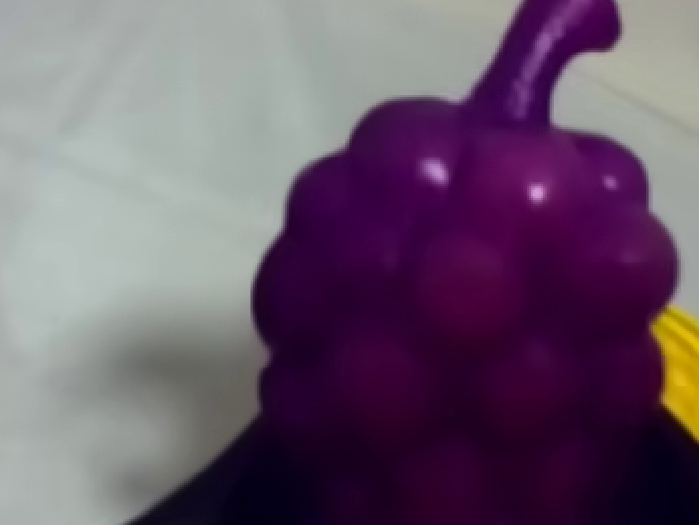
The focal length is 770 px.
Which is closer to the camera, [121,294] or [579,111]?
[121,294]

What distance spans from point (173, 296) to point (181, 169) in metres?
0.071

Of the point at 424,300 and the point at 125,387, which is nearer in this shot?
the point at 424,300

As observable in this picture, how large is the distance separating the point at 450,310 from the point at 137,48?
394 mm

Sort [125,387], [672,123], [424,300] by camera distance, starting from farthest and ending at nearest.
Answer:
[672,123], [125,387], [424,300]

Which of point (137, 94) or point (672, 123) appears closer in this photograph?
point (137, 94)

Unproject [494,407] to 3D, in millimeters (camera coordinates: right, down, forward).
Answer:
(17, 18, 92)

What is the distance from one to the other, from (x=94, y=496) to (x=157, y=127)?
201mm

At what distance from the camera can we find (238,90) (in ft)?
1.431

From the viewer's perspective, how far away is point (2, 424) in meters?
0.363

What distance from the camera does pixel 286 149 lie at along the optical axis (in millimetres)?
430

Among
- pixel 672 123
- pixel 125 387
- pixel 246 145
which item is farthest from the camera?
pixel 672 123

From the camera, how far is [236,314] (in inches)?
15.68

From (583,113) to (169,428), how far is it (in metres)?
0.314

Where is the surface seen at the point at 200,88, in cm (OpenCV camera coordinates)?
(-8.8, -9.9, 43.3)

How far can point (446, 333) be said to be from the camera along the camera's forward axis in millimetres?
91

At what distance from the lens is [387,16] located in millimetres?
466

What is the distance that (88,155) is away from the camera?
1.351 feet

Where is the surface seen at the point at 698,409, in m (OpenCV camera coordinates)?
(0.162, 0.070, 0.331)

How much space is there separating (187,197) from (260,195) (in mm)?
40

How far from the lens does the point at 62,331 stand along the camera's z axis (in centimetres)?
38.2

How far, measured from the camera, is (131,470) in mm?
367

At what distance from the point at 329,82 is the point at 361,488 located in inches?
14.61
